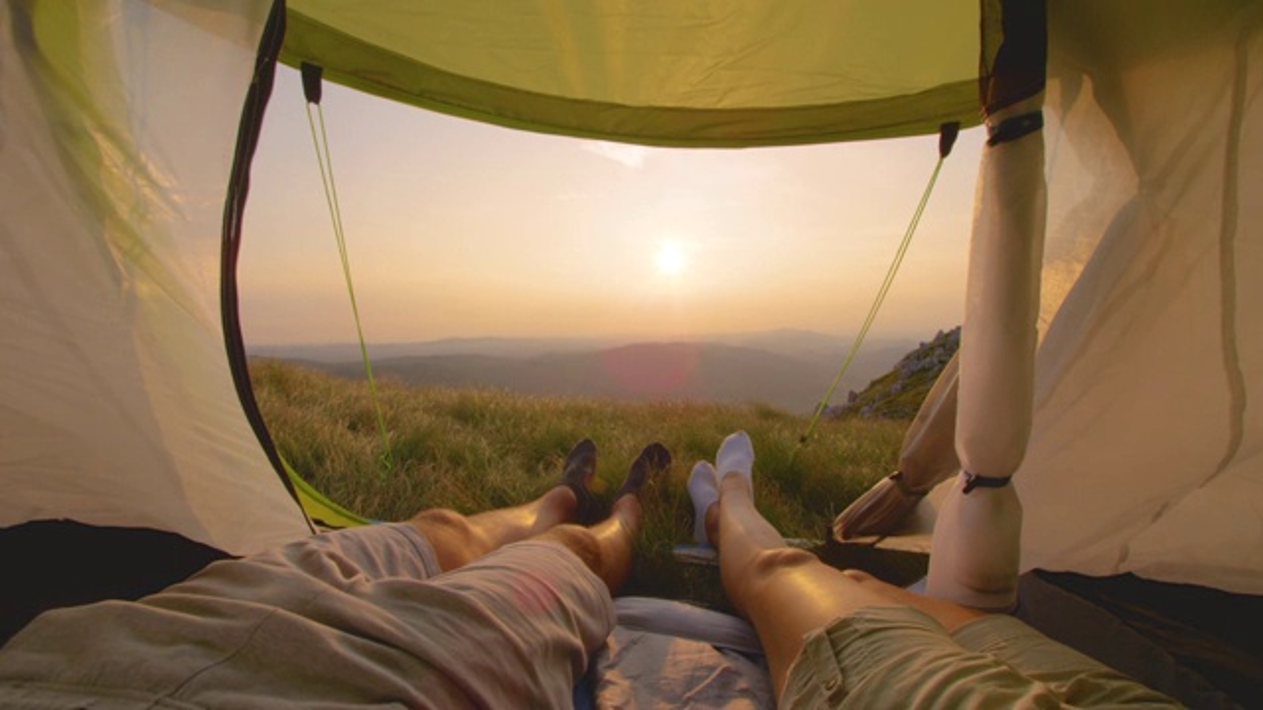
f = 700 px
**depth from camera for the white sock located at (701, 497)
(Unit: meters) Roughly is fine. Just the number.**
1.7

